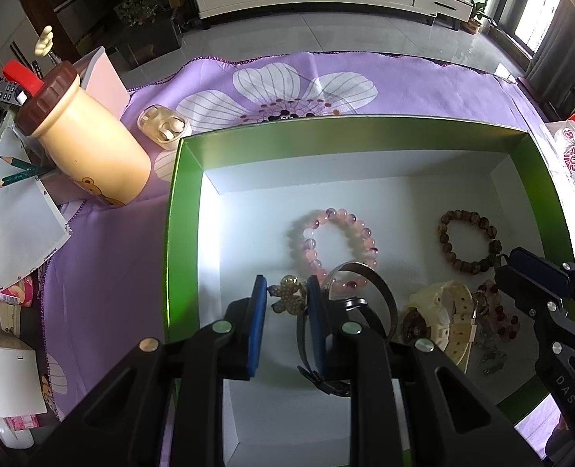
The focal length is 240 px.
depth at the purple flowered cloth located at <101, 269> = 17 cm
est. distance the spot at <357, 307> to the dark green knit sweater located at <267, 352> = can't see any dark green knit sweater
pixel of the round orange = not in frame
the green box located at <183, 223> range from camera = 12 cm
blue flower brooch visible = no
